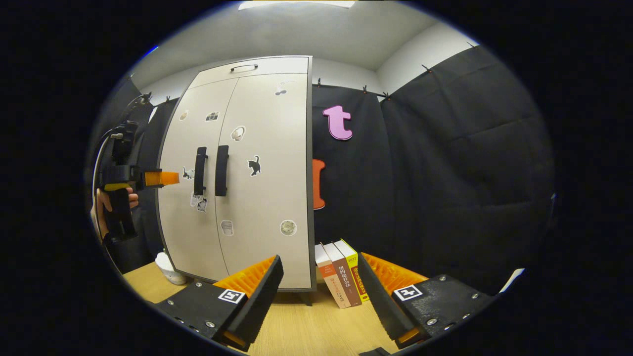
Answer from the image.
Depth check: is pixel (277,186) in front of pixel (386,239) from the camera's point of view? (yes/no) Yes.
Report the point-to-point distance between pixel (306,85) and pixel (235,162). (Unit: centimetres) 35.3 cm or so.
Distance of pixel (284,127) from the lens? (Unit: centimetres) 39.7 cm from the camera.
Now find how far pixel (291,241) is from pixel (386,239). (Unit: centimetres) About 73.1 cm, straight-line.
